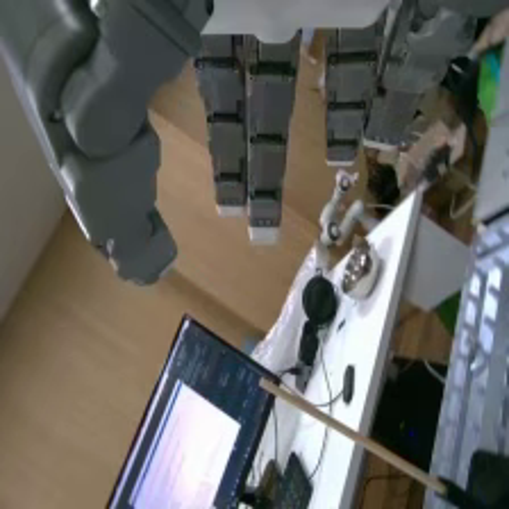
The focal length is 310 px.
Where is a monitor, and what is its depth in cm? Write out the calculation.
Location: (196, 441)
Opposite edges: (147, 412), (252, 454)
Apparent size = √((252 − 147)² + (454 − 412)²) = 113 px
True size ≈ 31.6 cm
Depth = focal length × true size ÷ apparent size = 310 × 31.6 ÷ 113 = 86.7 cm
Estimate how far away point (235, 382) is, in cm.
90.0
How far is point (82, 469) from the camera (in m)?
2.30
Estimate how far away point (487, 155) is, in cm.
39.0
